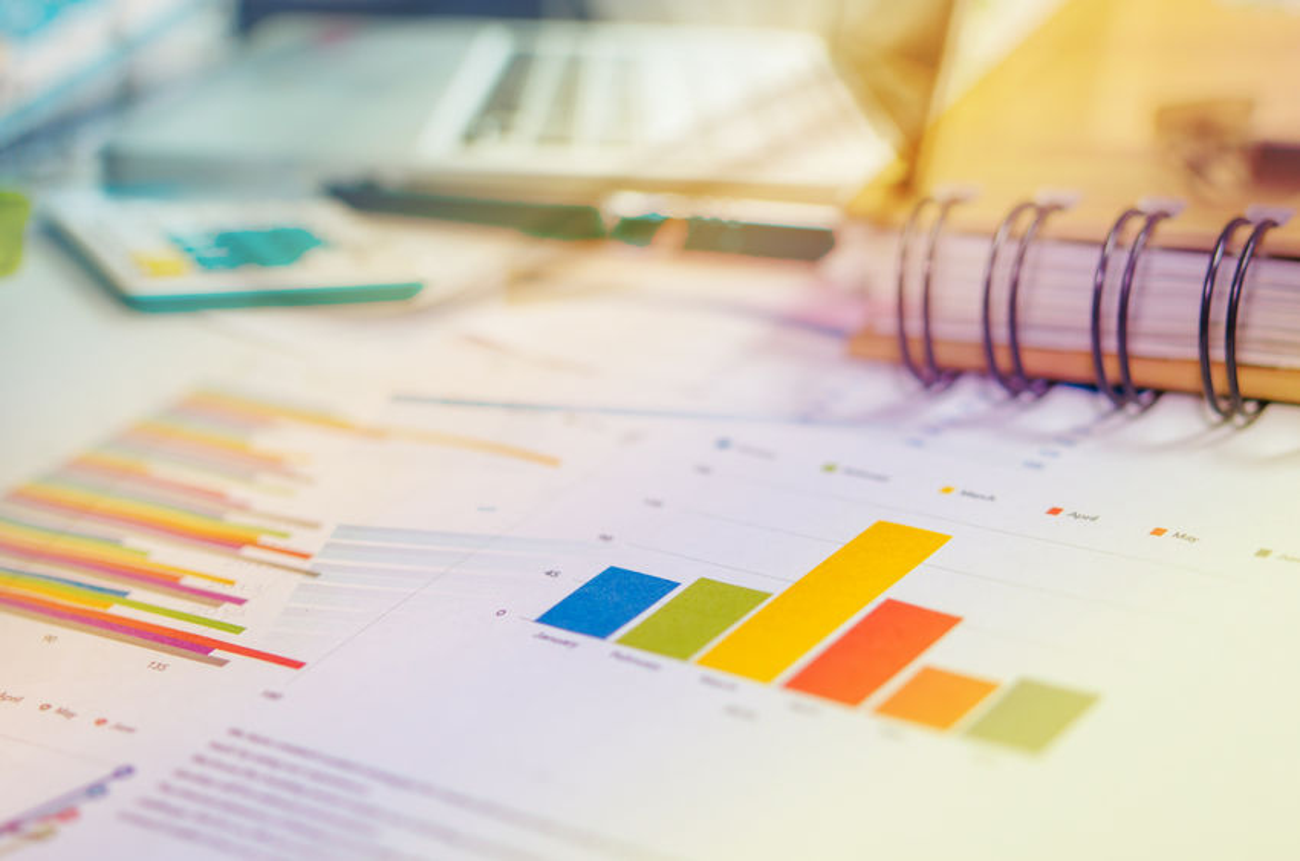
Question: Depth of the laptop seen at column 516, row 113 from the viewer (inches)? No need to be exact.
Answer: Its depth is about 27 in.

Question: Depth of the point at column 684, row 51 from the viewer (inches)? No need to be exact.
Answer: Its depth is about 28 in.

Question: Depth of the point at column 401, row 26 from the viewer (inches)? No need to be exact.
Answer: Its depth is about 30 in.

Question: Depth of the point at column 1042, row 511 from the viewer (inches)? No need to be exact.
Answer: Its depth is about 17 in.

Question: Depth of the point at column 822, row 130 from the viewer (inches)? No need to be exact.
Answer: Its depth is about 26 in.

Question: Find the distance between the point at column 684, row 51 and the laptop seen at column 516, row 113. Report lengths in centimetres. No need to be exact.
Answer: Around 8 cm.

